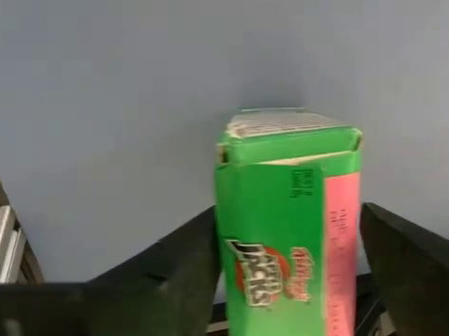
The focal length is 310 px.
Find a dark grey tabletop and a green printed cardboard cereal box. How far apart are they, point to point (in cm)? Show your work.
Dark grey tabletop: at (113, 94), depth: about 20.2 cm
Green printed cardboard cereal box: at (288, 221), depth: about 8.8 cm
Gap across the image: about 12.6 cm
Depth gap = 20.2 - 8.8 = 11.4 cm
Straight-line distance = sqrt(gap across the image^2 + depth gap^2) = sqrt(12.6^2 + 11.4^2) = 17.0 cm
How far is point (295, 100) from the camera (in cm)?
19.8
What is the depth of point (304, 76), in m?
0.194
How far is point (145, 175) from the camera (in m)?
0.214
